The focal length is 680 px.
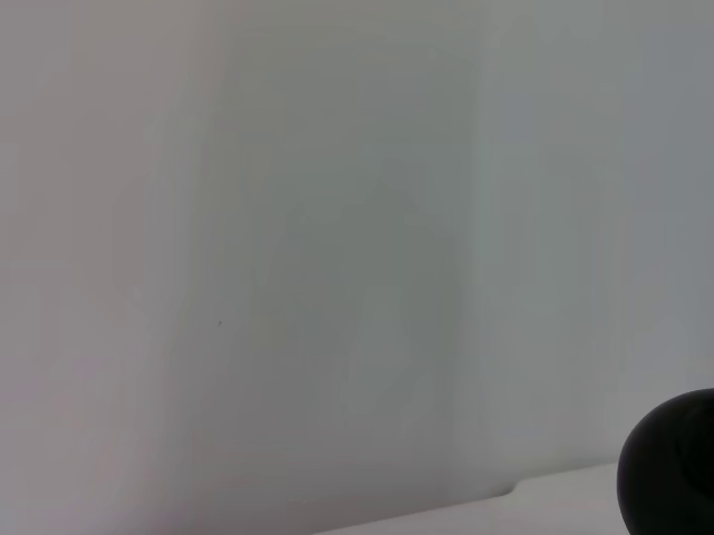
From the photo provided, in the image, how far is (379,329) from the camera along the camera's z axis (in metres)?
0.551

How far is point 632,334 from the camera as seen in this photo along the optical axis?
724 mm

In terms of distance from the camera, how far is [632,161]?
27.50 inches

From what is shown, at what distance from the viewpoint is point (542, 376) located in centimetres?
65.7

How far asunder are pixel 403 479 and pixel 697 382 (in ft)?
1.386

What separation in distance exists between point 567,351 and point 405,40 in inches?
13.36

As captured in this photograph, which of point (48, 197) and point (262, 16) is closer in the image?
point (48, 197)

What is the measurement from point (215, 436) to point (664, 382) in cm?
52.4

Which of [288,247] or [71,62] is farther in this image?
[288,247]

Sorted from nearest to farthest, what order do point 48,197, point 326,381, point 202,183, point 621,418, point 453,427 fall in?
point 48,197 → point 202,183 → point 326,381 → point 453,427 → point 621,418

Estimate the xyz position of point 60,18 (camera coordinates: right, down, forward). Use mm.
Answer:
(-173, -152, 411)

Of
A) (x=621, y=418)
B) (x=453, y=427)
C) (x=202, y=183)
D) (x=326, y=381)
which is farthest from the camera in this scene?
(x=621, y=418)

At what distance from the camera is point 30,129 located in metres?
0.408

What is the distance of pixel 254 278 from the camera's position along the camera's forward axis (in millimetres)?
490

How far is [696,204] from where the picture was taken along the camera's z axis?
76.2 cm

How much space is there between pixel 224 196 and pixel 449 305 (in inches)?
8.77

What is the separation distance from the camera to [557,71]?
63.3 cm

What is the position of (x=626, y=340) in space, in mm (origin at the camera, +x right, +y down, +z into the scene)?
(291, 74, 720)

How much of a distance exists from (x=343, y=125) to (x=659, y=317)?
44.3 centimetres

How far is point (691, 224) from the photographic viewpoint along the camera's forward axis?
0.759 metres

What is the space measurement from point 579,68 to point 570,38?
29mm

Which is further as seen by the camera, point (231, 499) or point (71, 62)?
point (231, 499)

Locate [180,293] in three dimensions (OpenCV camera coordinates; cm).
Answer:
(-11.5, 1.6, 46.2)
